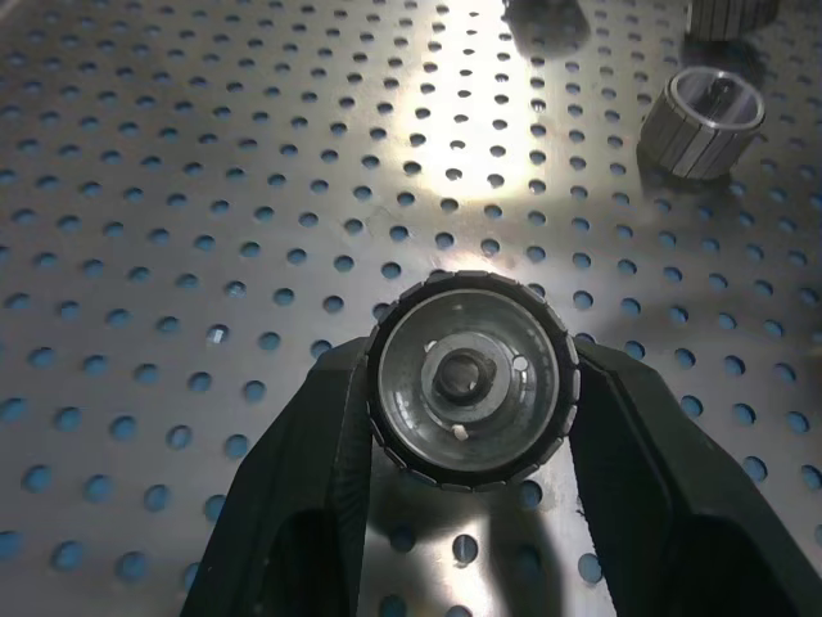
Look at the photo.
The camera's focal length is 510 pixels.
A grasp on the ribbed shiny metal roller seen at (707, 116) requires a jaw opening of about 0.034 m.
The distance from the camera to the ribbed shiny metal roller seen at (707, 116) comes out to 0.186 m.
